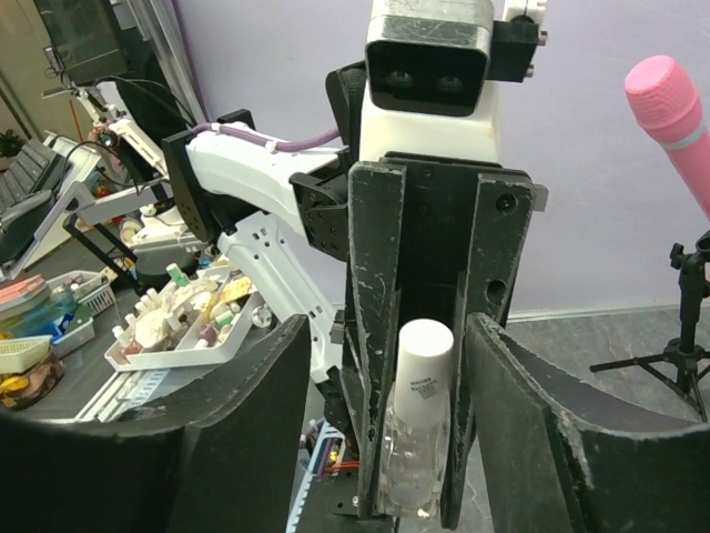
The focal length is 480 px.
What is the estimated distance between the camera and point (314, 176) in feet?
1.164

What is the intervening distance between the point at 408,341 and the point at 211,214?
1.369ft

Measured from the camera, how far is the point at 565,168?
674mm

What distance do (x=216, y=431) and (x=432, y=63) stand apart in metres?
0.139

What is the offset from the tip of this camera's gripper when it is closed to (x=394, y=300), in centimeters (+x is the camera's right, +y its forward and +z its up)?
(0.4, 2.9, 0.5)

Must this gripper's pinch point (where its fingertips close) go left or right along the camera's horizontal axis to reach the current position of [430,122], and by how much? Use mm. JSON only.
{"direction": "right", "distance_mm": 20}

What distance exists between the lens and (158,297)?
100.1 centimetres

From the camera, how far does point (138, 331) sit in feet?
2.993

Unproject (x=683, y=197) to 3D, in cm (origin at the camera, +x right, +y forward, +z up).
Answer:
(47.4, 65.0, 10.0)

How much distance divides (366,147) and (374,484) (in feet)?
0.425

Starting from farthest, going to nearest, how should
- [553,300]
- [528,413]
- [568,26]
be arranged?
1. [553,300]
2. [568,26]
3. [528,413]

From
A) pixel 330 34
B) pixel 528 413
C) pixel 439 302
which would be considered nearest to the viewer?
pixel 528 413

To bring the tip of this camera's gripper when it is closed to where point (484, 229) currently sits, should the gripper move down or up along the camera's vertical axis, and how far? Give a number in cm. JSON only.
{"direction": "up", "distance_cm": 3.1}

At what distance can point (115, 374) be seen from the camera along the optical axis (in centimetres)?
91.4

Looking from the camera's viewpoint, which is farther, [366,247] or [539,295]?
[539,295]

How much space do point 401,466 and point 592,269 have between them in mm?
706

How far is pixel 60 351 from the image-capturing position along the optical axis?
2.606 metres

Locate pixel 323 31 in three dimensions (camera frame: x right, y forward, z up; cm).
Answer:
(-4.1, 65.0, 31.6)

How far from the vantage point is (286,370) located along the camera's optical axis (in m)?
0.114

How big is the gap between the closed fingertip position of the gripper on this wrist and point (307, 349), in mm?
26

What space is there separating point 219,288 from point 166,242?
20.10 inches

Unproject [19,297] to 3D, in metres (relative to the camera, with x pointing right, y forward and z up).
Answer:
(-1.779, 2.688, -0.163)

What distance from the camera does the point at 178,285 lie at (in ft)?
3.485

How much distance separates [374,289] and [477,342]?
6.0 centimetres

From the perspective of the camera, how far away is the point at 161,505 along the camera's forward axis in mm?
60

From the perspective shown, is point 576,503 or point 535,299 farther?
point 535,299

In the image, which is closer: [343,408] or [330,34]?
[343,408]
